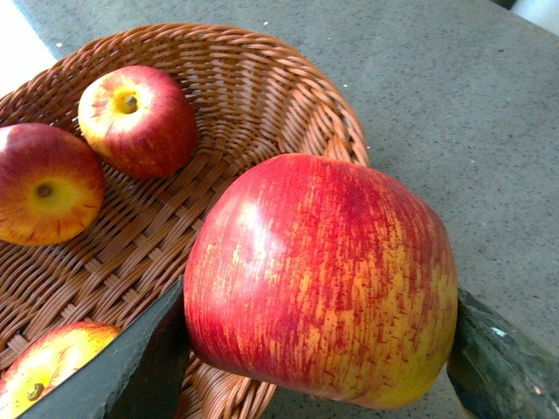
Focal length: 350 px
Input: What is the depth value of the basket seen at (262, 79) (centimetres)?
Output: Roughly 25.0 cm
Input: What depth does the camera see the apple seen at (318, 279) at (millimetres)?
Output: Roughly 67 mm
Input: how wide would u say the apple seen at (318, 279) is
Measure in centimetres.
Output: Roughly 6.2 cm
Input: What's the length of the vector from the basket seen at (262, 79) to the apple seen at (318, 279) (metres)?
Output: Roughly 0.214 m
